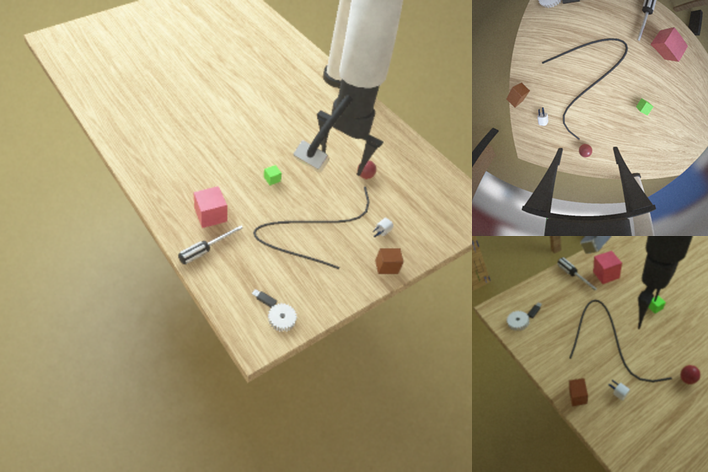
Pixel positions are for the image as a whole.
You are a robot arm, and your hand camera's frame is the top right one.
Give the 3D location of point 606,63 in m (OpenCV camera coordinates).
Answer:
(0.036, -0.118, 0.210)

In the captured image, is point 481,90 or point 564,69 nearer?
point 564,69

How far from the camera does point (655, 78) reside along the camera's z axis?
0.223 metres

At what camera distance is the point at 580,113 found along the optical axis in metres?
0.274

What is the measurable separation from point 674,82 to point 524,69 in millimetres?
399

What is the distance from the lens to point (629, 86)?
236 mm

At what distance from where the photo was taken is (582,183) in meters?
2.251

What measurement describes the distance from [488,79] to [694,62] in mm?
1914

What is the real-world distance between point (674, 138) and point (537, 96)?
0.511 meters

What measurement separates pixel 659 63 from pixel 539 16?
30.4 cm

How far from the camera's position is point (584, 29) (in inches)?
6.62

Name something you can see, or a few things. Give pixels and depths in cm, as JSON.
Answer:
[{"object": "cube", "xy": [644, 107], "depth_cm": 23.3}, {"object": "plug", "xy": [542, 117], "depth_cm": 24.7}, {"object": "block", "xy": [518, 94], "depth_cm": 19.5}, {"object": "ball", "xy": [585, 150], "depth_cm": 29.6}, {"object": "screwdriver", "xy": [646, 14], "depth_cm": 12.8}]

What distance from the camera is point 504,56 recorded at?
32.28 inches

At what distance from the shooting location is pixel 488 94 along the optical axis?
41.12 inches

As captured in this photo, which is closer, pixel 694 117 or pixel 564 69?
pixel 564 69

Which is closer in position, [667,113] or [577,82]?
[577,82]

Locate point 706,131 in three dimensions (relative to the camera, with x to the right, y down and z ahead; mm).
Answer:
(669, 77, 341)

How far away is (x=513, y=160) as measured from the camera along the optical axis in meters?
1.824
